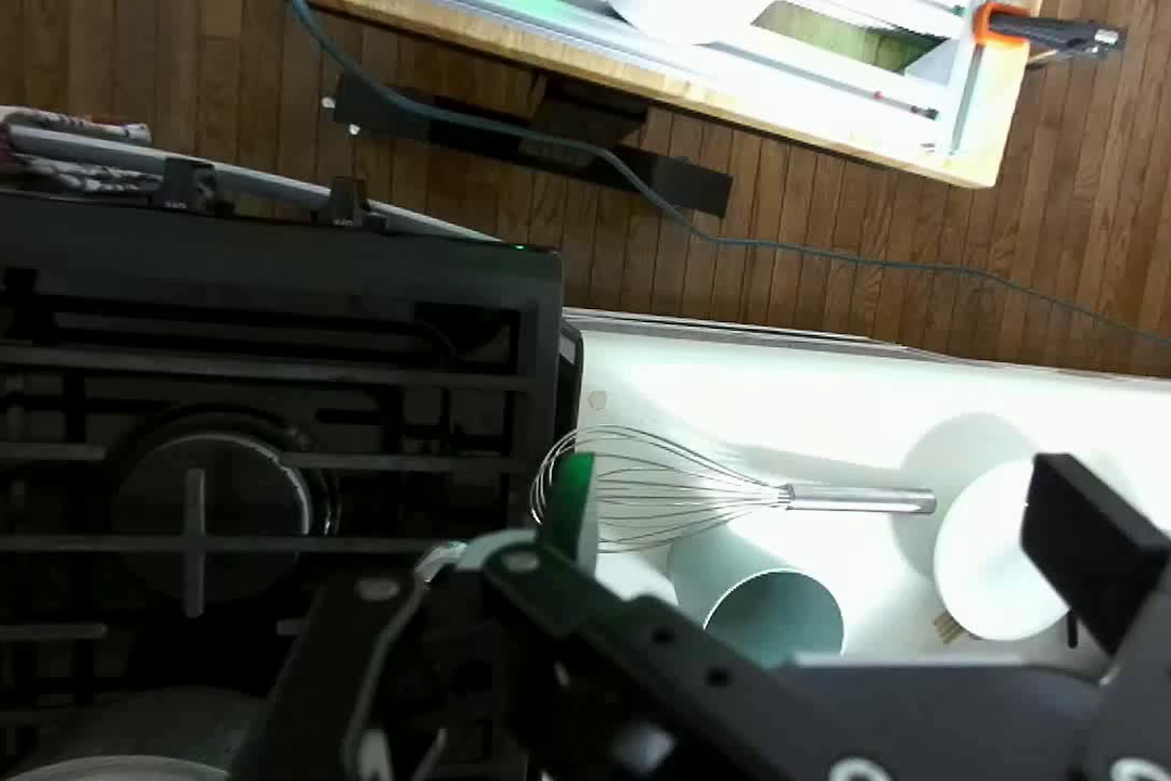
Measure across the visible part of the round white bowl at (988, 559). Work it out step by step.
Real size ≈ 12.3 cm
Opposite edges: (975, 480), (1010, 640)
Size in the image = sqrt((1010 - 975)^2 + (640 - 480)^2) = 164 px
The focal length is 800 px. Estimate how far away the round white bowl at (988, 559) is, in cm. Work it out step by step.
Depth = focal length * real size / size in the image = 800 * 12.3 / 164 = 60.0 cm
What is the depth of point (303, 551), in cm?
46.1
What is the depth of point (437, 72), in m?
1.208
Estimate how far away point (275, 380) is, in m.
0.442
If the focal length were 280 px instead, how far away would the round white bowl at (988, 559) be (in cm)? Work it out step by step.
Depth = focal length * real size / size in the image = 280 * 12.3 / 164 = 21.0 cm
